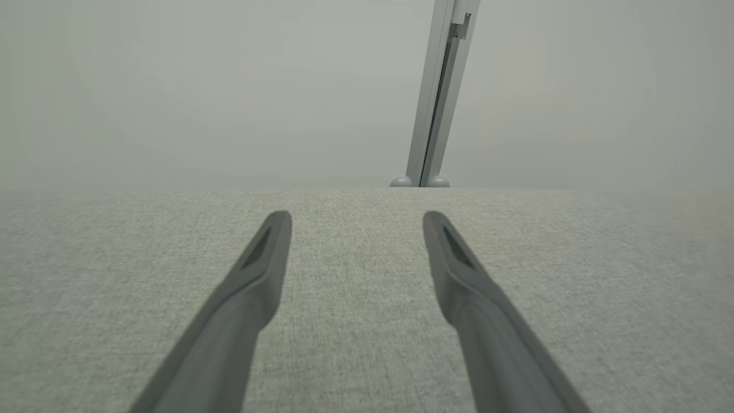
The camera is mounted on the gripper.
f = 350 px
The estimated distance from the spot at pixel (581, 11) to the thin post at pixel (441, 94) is 24 cm.
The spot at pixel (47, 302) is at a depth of 15 cm.
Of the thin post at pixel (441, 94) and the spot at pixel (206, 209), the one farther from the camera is the thin post at pixel (441, 94).
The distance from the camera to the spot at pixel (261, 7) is 45 cm.
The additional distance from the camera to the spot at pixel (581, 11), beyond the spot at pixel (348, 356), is 38 cm.
